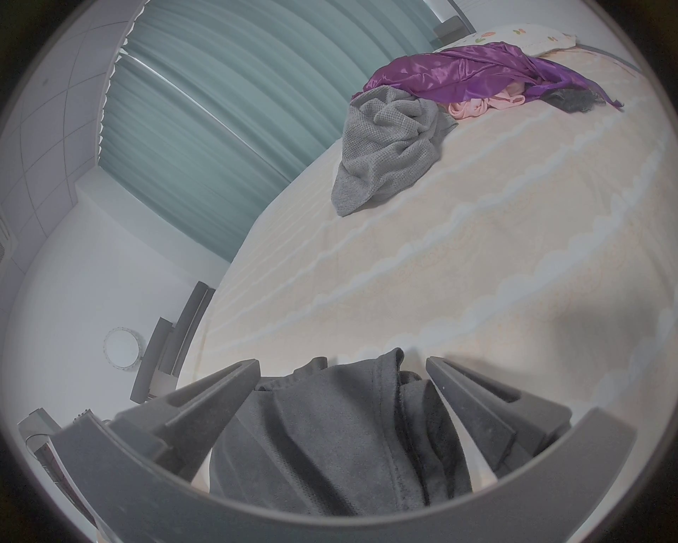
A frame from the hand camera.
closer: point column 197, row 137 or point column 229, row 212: point column 197, row 137
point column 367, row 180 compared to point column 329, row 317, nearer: point column 329, row 317
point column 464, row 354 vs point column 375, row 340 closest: point column 464, row 354
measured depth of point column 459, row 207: 14 centimeters
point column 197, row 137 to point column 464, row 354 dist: 204 centimeters
